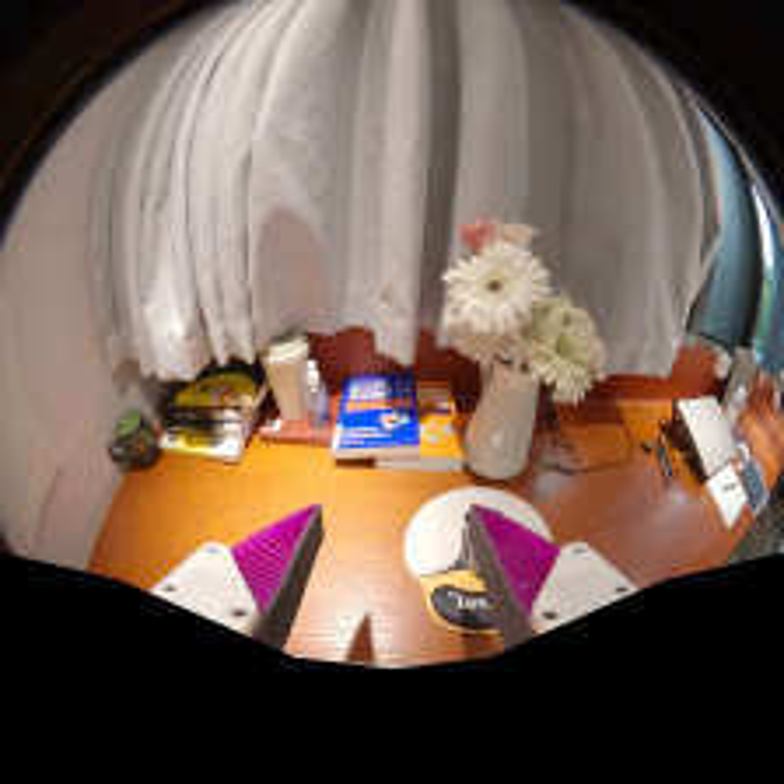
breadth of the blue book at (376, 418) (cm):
13.5
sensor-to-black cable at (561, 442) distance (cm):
56.5
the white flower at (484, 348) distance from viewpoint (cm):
36.3
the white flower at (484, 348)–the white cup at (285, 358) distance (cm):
31.9
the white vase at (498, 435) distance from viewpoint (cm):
45.8
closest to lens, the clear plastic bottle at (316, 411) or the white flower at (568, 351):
white flower
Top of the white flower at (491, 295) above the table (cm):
36.4
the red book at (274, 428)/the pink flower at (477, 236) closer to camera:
pink flower
